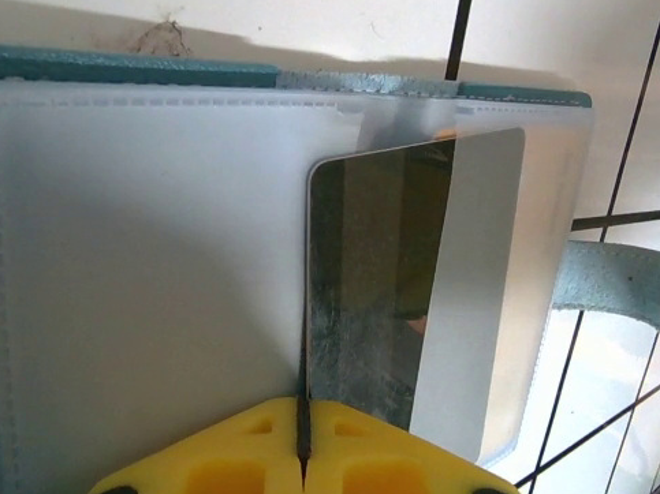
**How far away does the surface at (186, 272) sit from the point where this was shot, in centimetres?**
Maybe 6.8 cm.

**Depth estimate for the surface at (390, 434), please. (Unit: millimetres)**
78 mm, roughly.

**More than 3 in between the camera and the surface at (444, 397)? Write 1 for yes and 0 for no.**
1

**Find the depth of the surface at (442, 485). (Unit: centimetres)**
It's 6.6 cm away.

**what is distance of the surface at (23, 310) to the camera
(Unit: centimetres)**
It's 5.7 cm away.

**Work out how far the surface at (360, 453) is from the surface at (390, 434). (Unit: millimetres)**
My estimate is 7 mm.

